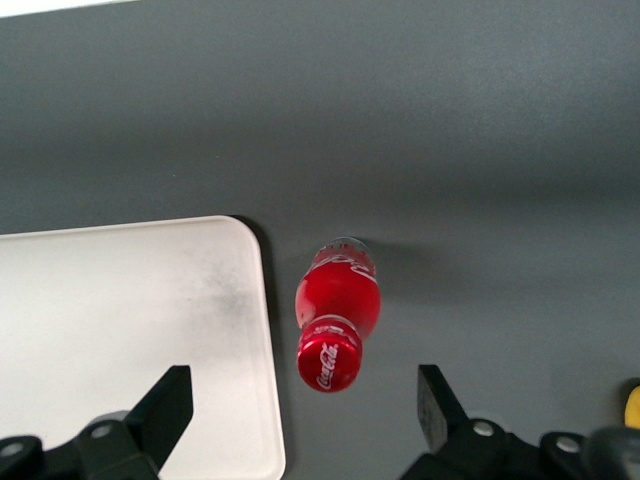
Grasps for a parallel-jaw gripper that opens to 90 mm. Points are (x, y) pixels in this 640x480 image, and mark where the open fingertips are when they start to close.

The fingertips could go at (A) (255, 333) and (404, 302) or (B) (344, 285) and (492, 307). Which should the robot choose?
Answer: A

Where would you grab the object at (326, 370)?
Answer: [[281, 328], [382, 338]]

